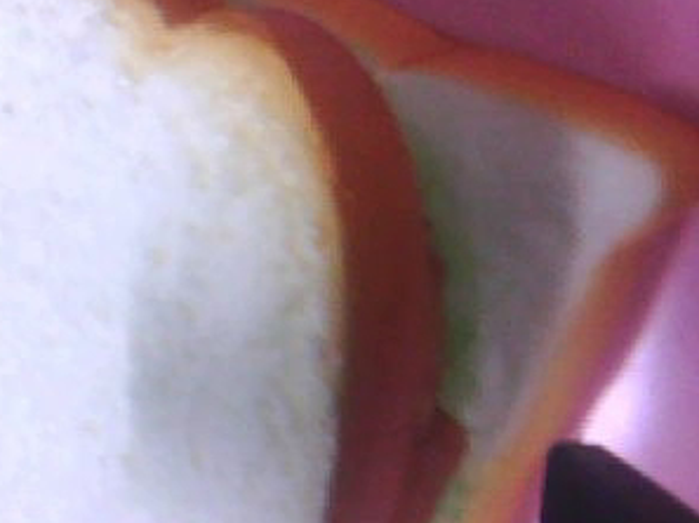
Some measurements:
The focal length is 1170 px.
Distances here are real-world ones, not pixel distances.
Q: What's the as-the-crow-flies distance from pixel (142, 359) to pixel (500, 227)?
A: Approximately 4.8 centimeters.
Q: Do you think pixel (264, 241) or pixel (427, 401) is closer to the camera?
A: Pixel (264, 241).
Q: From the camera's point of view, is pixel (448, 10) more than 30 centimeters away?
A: No.
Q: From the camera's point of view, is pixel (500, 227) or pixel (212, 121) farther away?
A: Pixel (500, 227).
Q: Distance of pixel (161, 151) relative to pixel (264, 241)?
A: Approximately 1.7 centimeters.
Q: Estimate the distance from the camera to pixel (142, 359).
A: Approximately 14.4 centimeters.
